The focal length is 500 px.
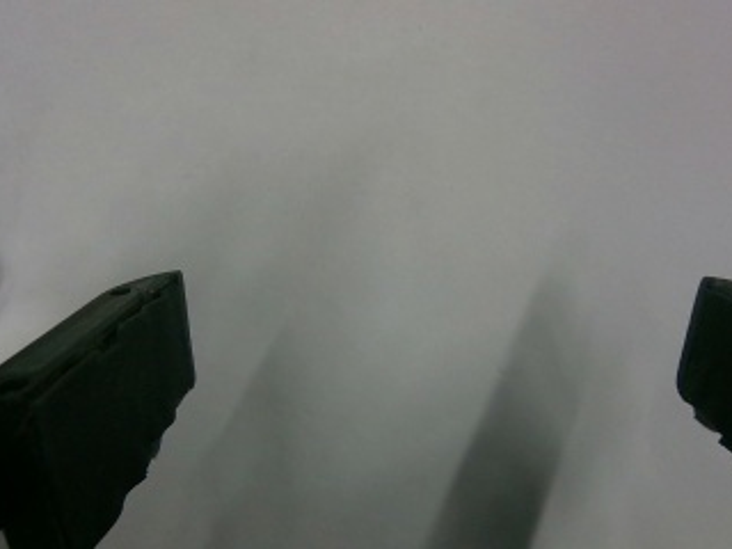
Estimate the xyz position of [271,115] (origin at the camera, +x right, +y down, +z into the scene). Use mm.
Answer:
(-27, -46, 146)

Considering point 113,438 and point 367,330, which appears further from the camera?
point 367,330

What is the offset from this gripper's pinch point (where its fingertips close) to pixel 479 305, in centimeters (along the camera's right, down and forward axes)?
(1.5, 0.1, 1.8)

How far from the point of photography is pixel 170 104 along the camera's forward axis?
144mm

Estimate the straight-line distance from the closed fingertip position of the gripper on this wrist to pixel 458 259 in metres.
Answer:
0.027

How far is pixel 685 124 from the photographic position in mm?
161

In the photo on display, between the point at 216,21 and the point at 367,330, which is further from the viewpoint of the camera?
the point at 216,21

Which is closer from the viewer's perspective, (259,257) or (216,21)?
(259,257)

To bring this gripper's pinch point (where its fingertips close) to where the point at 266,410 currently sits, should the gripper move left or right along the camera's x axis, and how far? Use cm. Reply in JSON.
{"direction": "left", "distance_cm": 3.8}

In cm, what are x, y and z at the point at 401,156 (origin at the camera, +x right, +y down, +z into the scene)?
(1.1, -3.4, 14.5)

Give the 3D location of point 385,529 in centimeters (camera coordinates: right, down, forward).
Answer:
(0.4, 5.7, 11.0)

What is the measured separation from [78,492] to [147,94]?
4.59 inches

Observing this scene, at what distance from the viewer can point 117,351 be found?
0.069 m

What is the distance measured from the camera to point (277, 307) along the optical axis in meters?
0.126

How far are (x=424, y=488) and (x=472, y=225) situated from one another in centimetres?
7.0

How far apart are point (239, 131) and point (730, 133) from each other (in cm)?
16.1

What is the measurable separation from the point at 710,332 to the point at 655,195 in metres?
0.085

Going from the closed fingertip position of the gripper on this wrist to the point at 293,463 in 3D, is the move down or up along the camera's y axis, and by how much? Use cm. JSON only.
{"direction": "down", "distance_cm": 3.5}

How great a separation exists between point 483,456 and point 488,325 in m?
0.032

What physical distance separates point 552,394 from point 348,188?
0.077 metres

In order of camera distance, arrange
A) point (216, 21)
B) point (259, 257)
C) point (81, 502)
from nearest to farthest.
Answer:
point (81, 502)
point (259, 257)
point (216, 21)

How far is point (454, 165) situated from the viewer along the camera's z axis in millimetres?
146

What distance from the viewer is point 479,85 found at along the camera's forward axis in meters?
0.158

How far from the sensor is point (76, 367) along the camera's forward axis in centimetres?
6.2

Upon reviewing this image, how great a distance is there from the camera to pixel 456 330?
0.128 meters

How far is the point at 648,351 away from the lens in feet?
0.430

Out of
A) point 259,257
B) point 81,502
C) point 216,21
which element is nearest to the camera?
point 81,502
